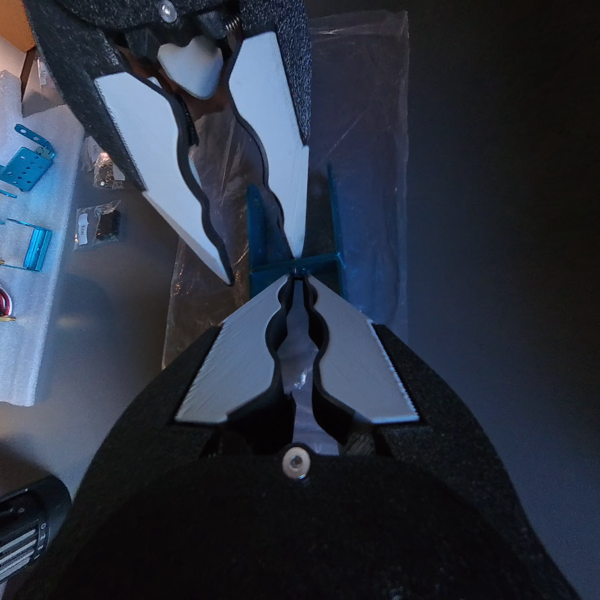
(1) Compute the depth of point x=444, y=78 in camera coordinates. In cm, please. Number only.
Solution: 16.1
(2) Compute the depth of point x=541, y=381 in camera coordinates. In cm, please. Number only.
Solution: 12.6
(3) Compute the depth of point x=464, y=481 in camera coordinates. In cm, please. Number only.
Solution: 5.2
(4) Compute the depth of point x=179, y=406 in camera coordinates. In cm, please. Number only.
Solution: 6.6
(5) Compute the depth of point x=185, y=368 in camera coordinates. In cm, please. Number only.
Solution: 7.7
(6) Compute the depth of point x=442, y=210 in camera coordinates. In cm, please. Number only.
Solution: 15.1
